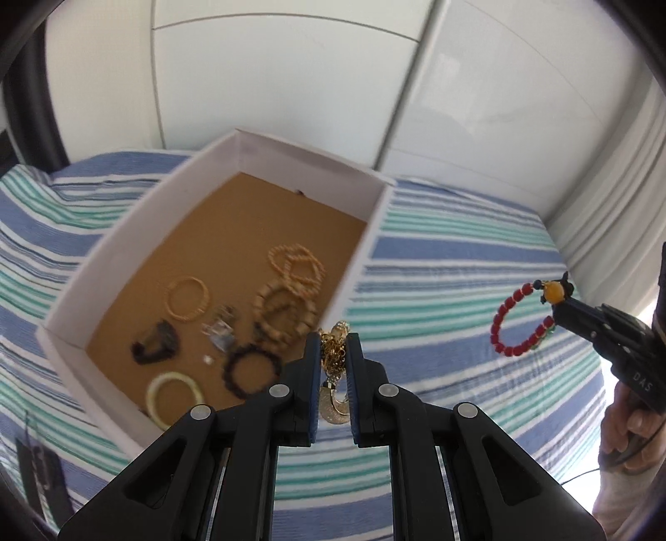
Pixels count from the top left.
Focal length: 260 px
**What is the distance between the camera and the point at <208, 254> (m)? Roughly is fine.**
Approximately 0.36 m

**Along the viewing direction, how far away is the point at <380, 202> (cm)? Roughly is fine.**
Approximately 36 cm

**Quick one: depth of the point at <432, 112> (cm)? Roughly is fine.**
Approximately 43 cm

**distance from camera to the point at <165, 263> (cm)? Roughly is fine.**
Approximately 34 cm

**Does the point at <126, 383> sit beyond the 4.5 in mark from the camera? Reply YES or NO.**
YES

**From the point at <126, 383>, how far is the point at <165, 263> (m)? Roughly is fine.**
Approximately 0.19 m

